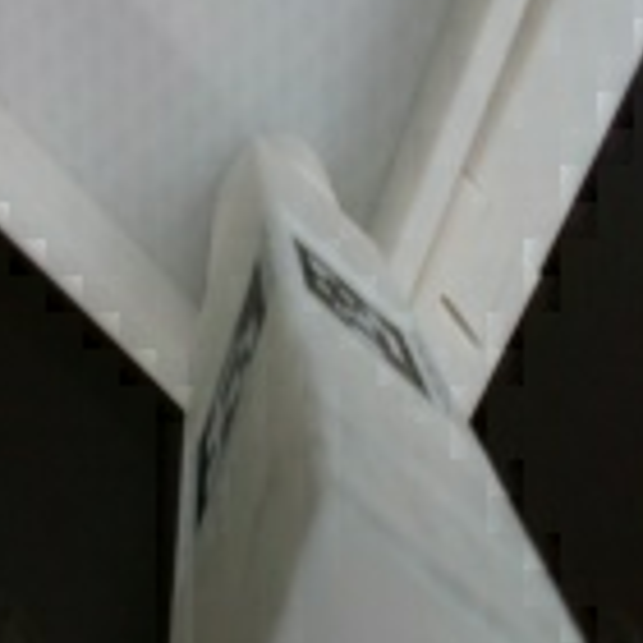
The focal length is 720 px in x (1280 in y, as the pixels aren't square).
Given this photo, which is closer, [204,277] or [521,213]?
[521,213]

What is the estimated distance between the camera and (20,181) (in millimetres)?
159

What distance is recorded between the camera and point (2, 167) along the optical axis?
0.513 ft

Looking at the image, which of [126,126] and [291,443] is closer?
[291,443]

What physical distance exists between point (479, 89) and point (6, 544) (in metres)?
0.141

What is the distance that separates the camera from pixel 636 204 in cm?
19.9

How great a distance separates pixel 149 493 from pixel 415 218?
0.086 meters

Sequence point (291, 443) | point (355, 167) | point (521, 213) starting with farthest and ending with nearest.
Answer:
point (355, 167) → point (521, 213) → point (291, 443)

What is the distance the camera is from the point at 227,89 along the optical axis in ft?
0.589

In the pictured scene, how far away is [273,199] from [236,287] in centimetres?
1.1

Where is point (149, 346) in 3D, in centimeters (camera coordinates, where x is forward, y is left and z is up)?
(16.2, 3.9, -0.3)

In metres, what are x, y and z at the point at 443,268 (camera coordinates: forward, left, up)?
(0.166, -0.027, 0.007)

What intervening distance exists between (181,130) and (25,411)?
0.199 ft

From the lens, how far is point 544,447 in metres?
0.208

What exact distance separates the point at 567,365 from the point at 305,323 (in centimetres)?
14.1

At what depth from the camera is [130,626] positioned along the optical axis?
0.204m

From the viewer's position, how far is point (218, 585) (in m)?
0.078

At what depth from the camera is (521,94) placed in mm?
161

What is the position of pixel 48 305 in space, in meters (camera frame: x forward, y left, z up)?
(0.186, 0.072, 0.002)

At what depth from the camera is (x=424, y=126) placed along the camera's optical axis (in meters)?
0.172

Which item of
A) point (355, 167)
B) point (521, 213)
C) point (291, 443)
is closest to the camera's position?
point (291, 443)

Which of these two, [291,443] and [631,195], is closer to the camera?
[291,443]
